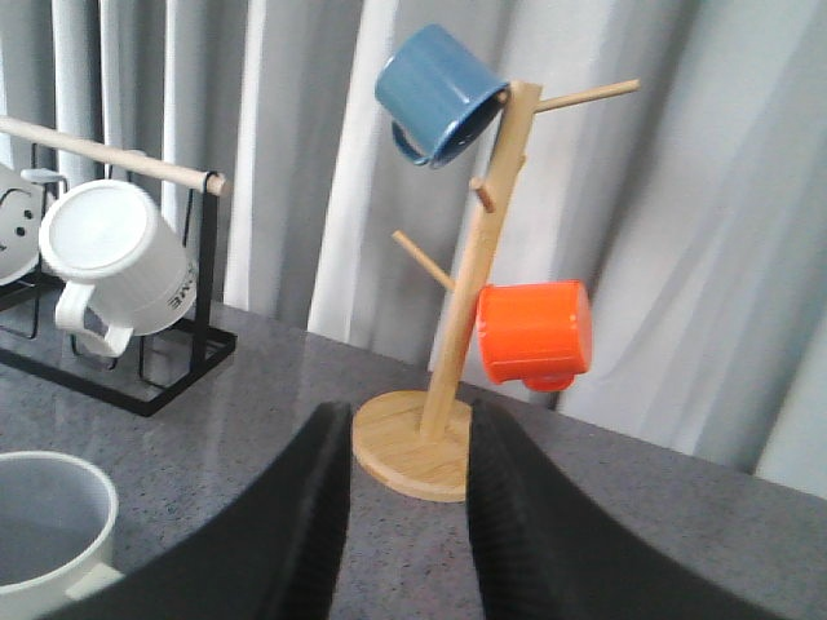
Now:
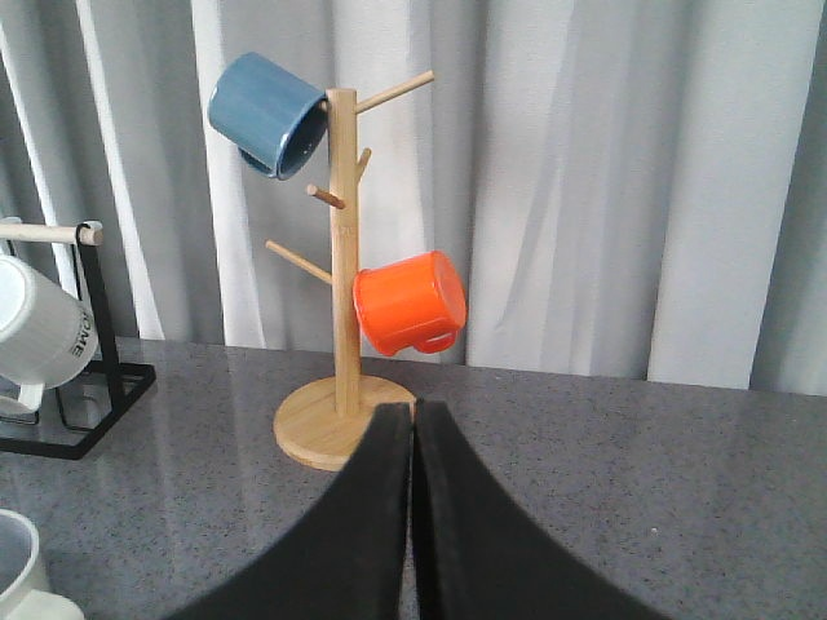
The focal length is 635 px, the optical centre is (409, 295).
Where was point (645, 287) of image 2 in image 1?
[782, 373]
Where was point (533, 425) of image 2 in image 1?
[632, 497]
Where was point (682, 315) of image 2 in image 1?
[821, 415]
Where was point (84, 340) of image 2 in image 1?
[184, 293]
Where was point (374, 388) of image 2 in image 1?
[459, 414]
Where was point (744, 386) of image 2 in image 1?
out of view
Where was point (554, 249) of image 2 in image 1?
[695, 310]
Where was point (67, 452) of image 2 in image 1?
[137, 407]
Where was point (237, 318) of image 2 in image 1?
[326, 305]
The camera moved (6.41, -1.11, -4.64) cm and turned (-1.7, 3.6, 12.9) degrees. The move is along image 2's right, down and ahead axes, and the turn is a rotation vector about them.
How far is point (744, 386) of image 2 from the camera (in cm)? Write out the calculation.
Same point in image 1: out of view, so can't triangulate
Depth by eye ≈ 63.4 cm
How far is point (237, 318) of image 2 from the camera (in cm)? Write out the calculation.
Same point in image 1: (326, 305)
Lens distortion: small
Without the rotation = (326, 305) rotated by (1.7, -3.6, -12.9) degrees = (288, 309)
Disparity in x = 288 − 237 = 51 px
Pixels from centre = 288 − 409 = -121 px
Depth = (focal length × move right − pixels from centre × move ahead) ÷ disparity = (635 × 6.41 − (-121) × (-4.64)) ÷ 51 = (4070.35 − 561.44) ÷ 51 = 3508.91 ÷ 51 = 68.8 cm
